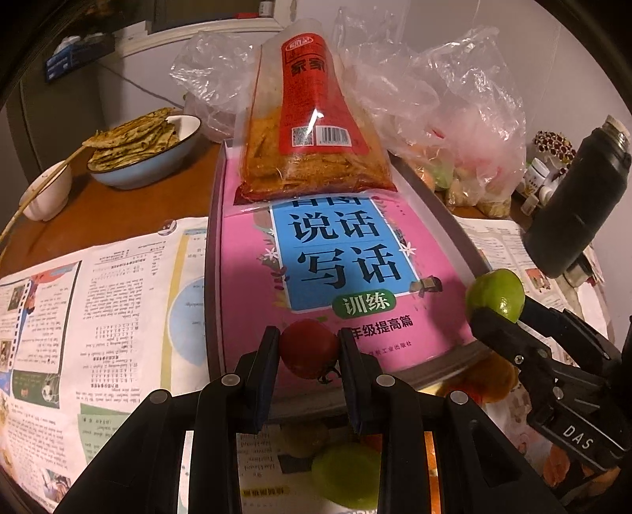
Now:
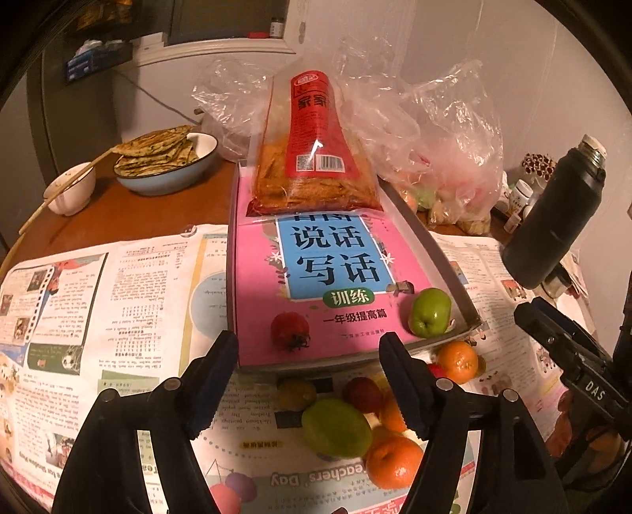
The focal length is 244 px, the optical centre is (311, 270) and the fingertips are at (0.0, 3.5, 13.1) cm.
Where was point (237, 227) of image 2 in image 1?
[223, 219]
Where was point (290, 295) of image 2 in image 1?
[290, 305]
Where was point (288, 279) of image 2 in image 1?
[287, 283]
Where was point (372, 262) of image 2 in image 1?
[390, 255]
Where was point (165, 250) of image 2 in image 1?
[141, 253]
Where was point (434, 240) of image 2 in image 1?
[459, 226]
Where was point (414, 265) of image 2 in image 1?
[439, 256]
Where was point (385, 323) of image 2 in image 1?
[412, 333]
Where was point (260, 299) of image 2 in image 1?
[250, 310]
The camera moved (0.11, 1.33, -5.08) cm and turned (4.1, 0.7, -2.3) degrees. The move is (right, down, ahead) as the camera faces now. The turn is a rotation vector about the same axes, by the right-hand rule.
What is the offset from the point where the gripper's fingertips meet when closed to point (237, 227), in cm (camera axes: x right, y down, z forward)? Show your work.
Match in image 1: (223, 219)
Lens distortion: too large to triangulate
Depth by eye ~ 26.6 cm
Right of the camera ~ -8.4 cm
Down from the camera ~ -4.9 cm
From the fingertips = (right, down, depth) - fingertips = (-8.4, -4.9, 26.6) - (0.0, 3.5, 13.1) = (-8.4, -8.4, 13.5) cm
Between the fingers? no
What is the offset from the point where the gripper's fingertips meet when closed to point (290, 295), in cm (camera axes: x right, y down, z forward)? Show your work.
Match in image 1: (290, 305)
Lens distortion: small
Corrected for the turn = (290, 305) rotated by (-4.1, -0.7, 2.3) degrees = (285, 322)
Shift in y = 322 - 295 = 27 px
Pixels from centre = 322 - 270 = 52 px
Depth = (focal length * move down - pixels from centre * move ahead) / shift = (244 * 1.33 - 52 * (-5.08)) / 27 = (324.52 - (-264.16)) / 27 = 588.68 / 27 = 21.8 cm
Right of the camera = (x - centre x) * depth / focal length = (290 - 311) * 21.8 / 244 = -1.9 cm
Down from the camera = (y - centre y) * depth / focal length = (295 - 270) * 21.8 / 244 = 2.2 cm
From the fingertips = (right, down, depth) - fingertips = (-1.9, 2.2, 21.8) - (0.0, 3.5, 13.1) = (-1.9, -1.3, 8.7) cm
Between the fingers? no
